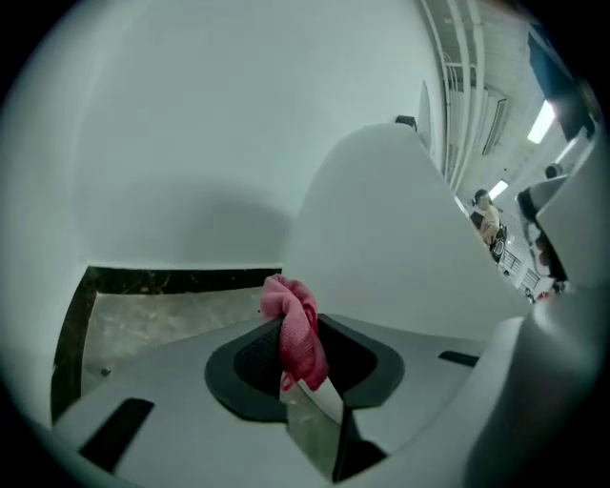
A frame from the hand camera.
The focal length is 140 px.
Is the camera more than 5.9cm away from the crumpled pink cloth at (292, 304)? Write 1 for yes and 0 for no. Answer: 1
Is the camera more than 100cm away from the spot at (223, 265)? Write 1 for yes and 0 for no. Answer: 0
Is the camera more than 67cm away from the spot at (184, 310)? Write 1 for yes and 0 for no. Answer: 0
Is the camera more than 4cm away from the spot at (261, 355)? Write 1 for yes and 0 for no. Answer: 1
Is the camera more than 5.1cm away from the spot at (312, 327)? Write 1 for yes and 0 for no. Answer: 1
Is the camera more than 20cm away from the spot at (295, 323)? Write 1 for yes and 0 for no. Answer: 0
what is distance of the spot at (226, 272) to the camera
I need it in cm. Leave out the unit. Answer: 44.7
